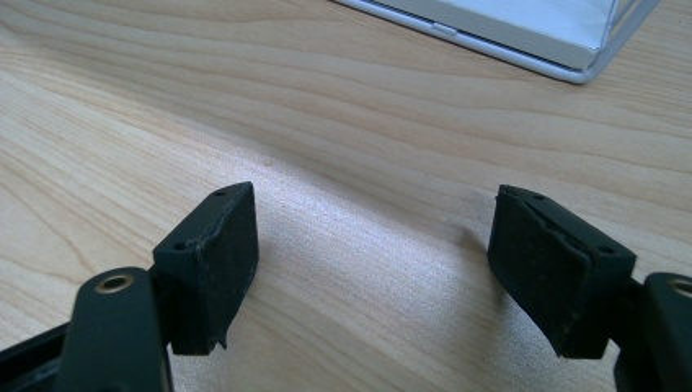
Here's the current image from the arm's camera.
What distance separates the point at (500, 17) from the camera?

13.2 centimeters.

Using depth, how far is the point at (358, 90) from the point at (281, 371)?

9.9 centimeters.

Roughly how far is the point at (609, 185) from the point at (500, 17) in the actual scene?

7.2 centimeters.

